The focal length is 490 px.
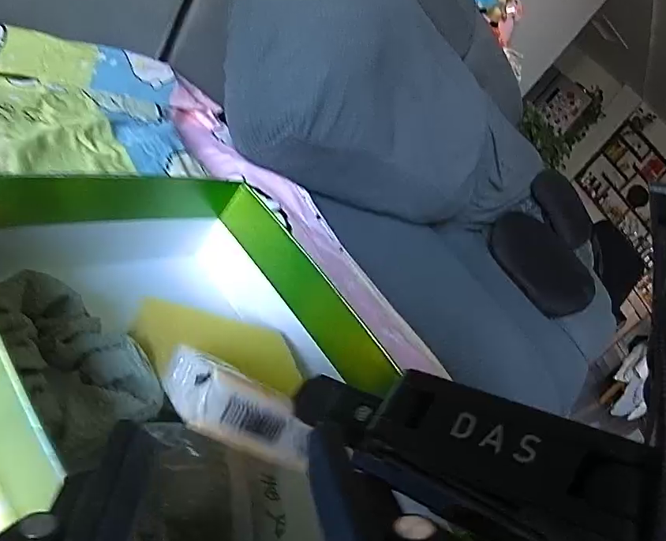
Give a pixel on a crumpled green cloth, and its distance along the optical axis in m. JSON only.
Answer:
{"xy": [68, 344], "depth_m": 0.191}

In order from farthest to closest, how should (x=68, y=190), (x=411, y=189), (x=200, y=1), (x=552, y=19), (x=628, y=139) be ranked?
(x=628, y=139)
(x=552, y=19)
(x=411, y=189)
(x=200, y=1)
(x=68, y=190)

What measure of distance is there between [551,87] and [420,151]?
164.78 inches

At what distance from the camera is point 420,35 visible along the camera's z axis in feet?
2.142

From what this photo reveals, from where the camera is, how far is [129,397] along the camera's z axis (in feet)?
0.637

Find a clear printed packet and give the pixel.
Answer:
(210, 509)

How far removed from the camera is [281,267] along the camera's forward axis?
0.306 metres

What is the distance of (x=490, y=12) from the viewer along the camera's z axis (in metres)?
1.198

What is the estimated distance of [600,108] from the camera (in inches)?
158.93

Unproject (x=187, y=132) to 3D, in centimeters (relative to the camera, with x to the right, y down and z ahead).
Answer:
(-18.2, -18.2, 59.1)

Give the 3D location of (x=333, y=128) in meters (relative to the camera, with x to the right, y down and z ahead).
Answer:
(0.005, -0.168, 0.559)

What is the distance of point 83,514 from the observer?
7.0 cm

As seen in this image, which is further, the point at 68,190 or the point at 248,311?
the point at 248,311

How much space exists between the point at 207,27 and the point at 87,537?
2.132ft

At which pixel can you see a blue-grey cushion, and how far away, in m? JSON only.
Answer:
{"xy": [336, 60], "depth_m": 0.526}

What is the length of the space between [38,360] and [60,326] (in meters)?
0.024

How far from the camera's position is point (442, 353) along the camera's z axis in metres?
0.599

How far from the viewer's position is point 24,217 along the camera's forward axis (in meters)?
0.199

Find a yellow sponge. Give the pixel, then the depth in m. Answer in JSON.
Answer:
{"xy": [210, 332], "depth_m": 0.258}

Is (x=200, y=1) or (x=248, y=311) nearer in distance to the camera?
(x=248, y=311)

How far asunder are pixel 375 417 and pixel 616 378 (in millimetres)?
3706
